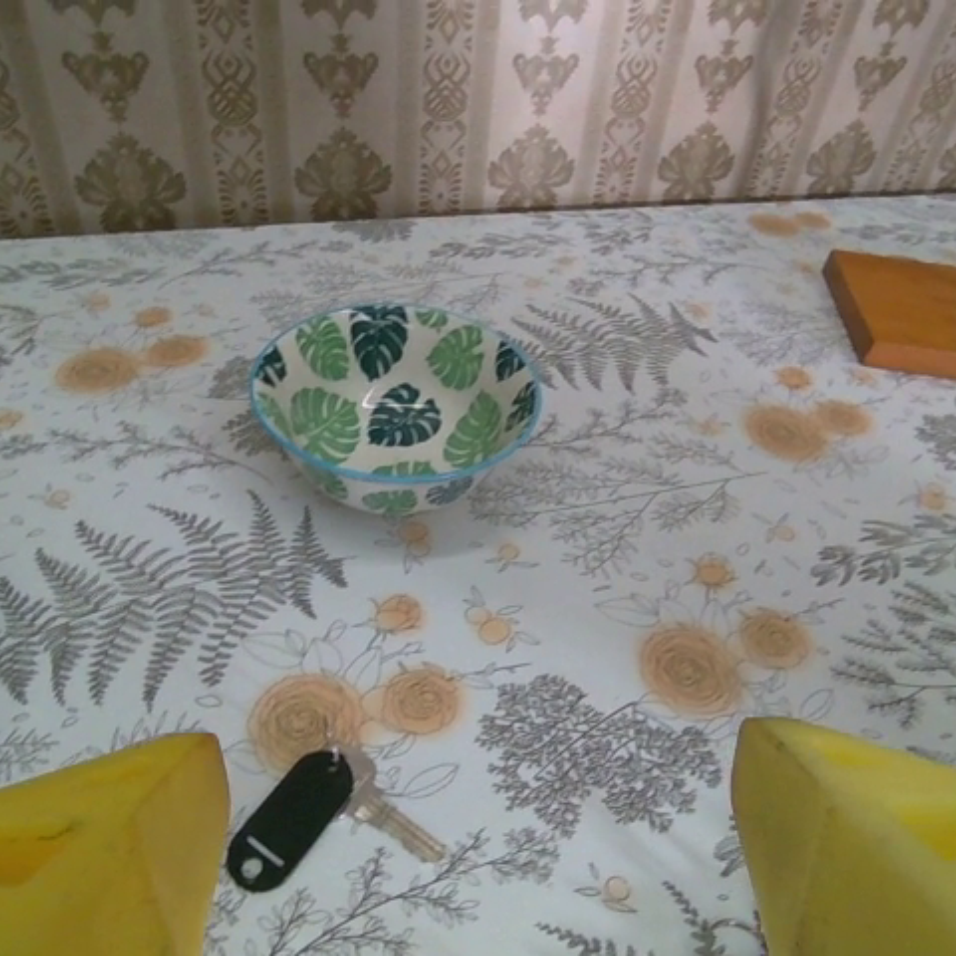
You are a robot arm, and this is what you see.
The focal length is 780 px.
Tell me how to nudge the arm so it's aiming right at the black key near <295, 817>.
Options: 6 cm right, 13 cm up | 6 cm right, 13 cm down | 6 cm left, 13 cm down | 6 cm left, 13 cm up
6 cm left, 13 cm down
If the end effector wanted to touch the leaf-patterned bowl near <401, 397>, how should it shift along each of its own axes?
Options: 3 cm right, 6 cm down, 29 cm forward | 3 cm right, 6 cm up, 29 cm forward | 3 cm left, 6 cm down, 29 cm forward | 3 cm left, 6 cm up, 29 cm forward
3 cm left, 6 cm down, 29 cm forward
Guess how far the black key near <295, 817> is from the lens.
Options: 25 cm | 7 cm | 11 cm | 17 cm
25 cm
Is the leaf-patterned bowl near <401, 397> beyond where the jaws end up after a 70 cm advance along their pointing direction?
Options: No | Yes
No
